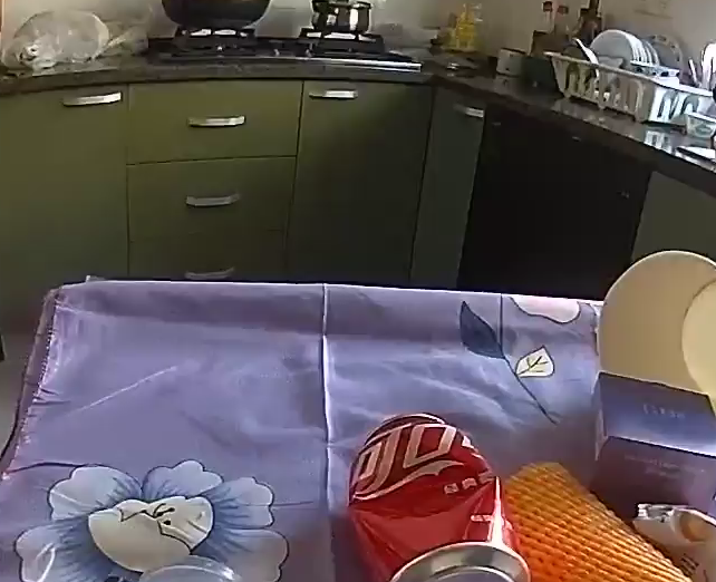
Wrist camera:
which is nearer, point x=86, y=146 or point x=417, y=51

Looks like point x=86, y=146.

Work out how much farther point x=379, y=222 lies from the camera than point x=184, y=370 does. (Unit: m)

Roughly 1.58 metres.

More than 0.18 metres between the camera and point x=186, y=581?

Yes

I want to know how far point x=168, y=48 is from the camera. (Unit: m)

That's 1.91 metres.

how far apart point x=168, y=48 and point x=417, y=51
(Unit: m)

Roughly 0.80 metres.

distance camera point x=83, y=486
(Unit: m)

That's 0.36 metres.

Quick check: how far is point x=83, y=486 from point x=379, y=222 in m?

It's about 1.74 metres.

